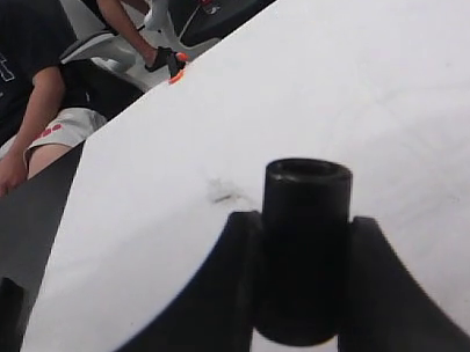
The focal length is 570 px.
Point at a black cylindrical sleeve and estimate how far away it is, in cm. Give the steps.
Position in the image: (304, 236)
Opposite edges: (295, 346), (311, 159)
Span in the image = sqrt((311 - 295)**2 + (346 - 159)**2) = 188 px
Actual span ~ 3.8 cm
Depth = focal length * actual span / span in the image = 570 * 3.8 / 188 = 11.5 cm
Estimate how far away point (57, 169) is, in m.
0.655
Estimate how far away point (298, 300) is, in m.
0.114
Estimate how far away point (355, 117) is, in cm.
36.2
